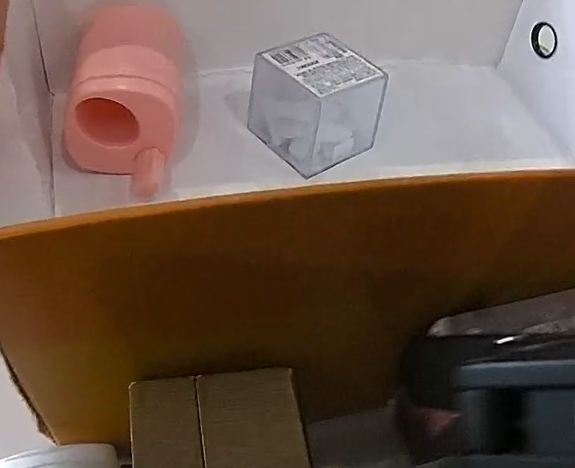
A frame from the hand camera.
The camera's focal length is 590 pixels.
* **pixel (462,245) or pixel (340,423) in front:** pixel (462,245)
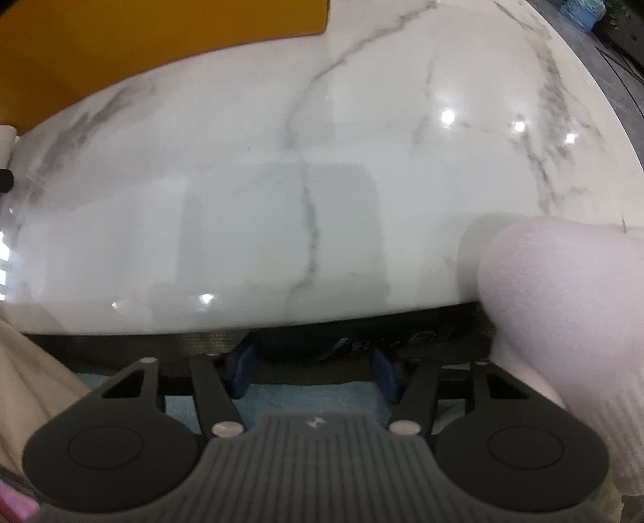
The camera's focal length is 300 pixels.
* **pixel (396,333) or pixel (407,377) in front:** pixel (407,377)
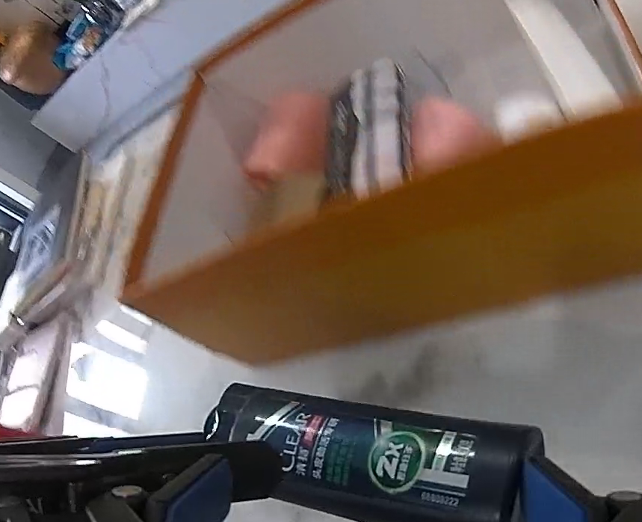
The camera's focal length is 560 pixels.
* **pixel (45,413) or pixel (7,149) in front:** pixel (45,413)
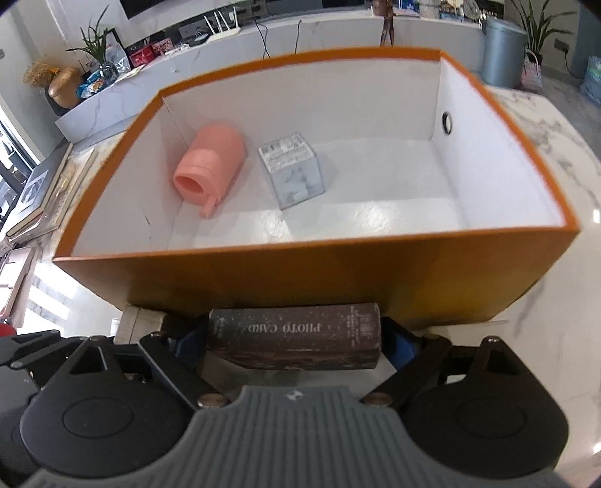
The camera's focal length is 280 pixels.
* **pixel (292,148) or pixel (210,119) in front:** pixel (292,148)
